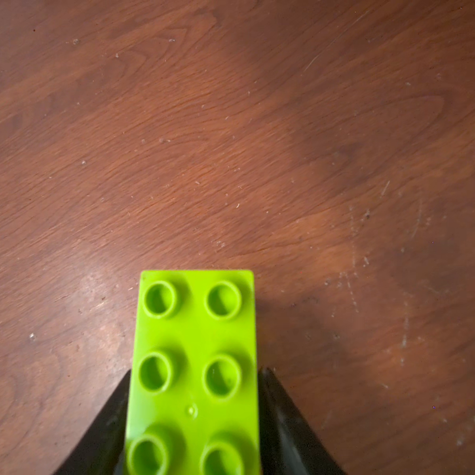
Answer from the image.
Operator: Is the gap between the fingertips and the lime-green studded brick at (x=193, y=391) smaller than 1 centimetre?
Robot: No.
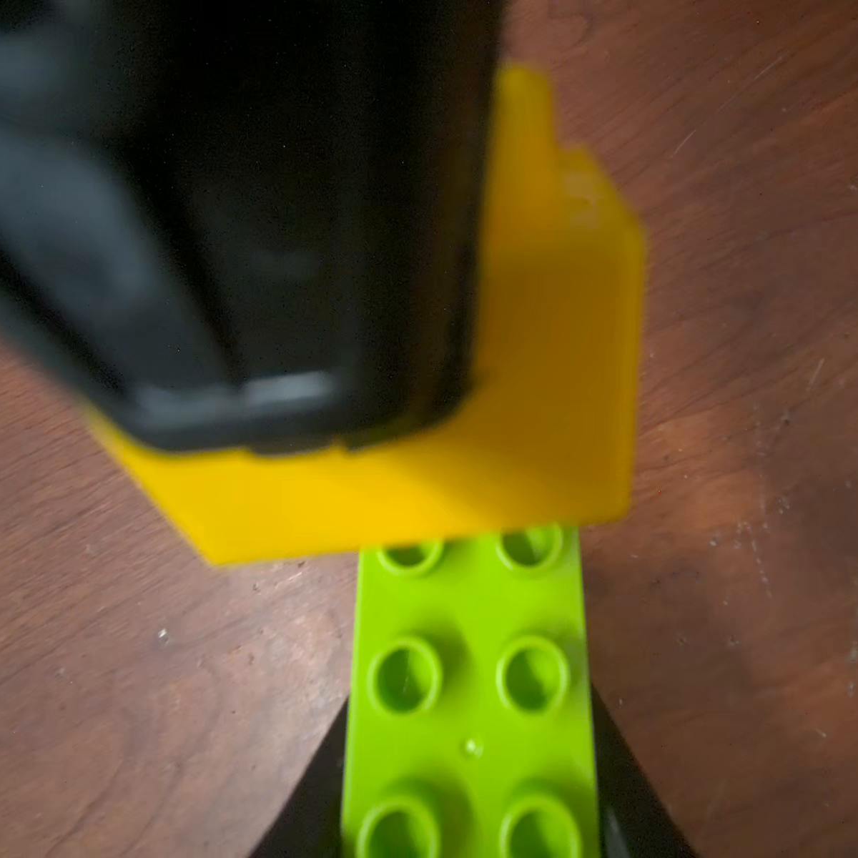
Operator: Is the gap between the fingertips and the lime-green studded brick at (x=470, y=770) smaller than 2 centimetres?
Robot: No.
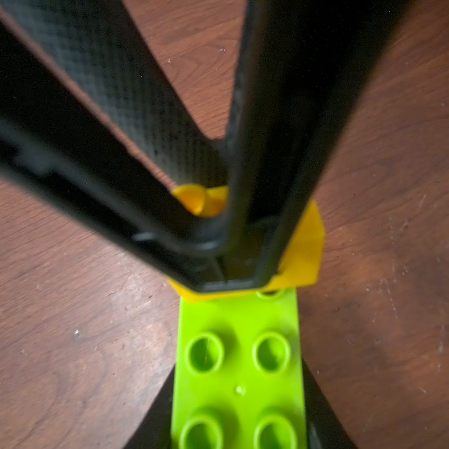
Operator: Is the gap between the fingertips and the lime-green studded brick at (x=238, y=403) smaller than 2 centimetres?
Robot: No.
